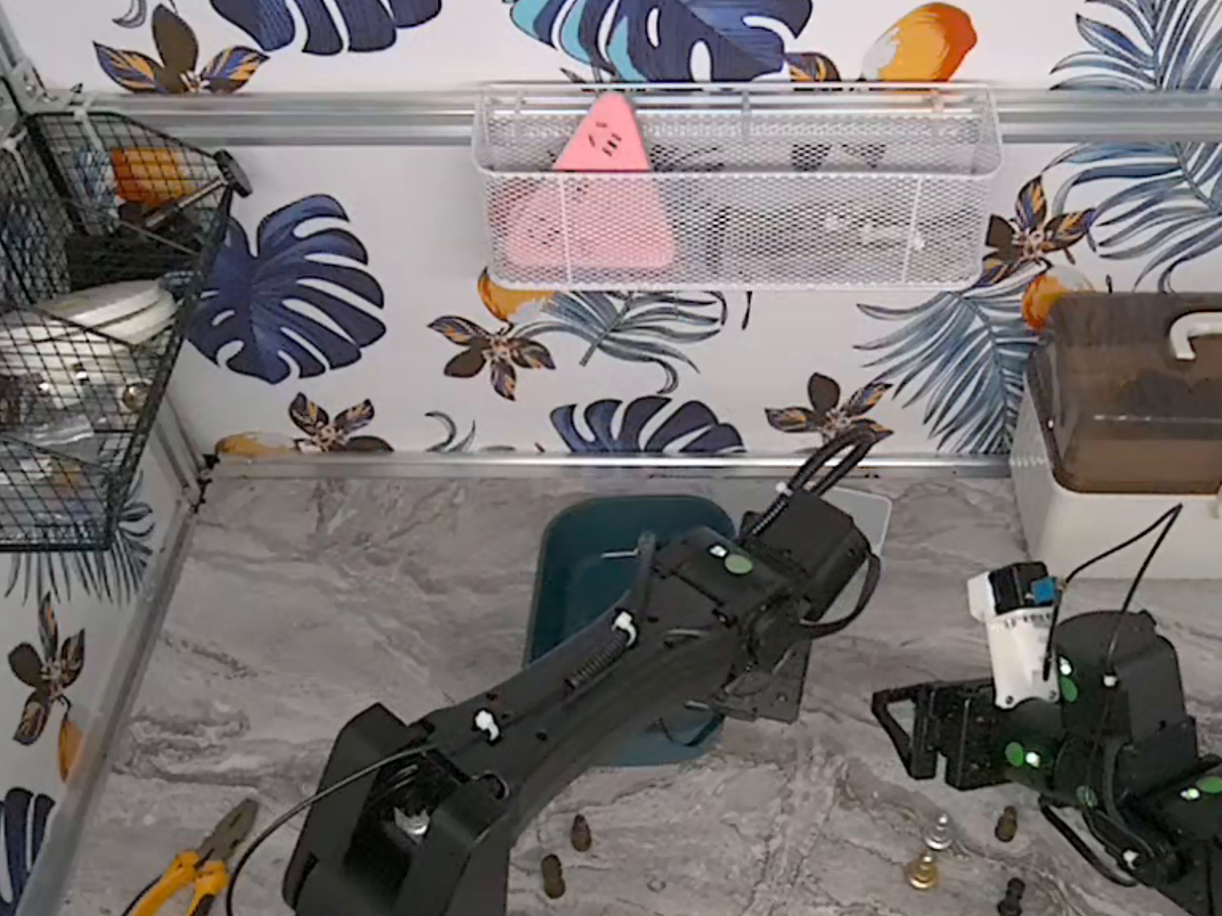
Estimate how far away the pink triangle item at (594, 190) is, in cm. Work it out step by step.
Real size: about 12.6 cm
Edges: (594, 105), (594, 276)
Apparent size = 276 - 105 = 171 px
Focal length: about 1190 px
Distance = focal length * real size / apparent size = 1190 * 12.6 / 171 = 87.7 cm
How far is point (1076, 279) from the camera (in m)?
1.11
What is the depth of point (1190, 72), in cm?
94.3
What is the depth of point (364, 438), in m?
1.28
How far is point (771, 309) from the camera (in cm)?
113.5
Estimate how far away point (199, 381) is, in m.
1.20
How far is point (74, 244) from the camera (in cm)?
96.7
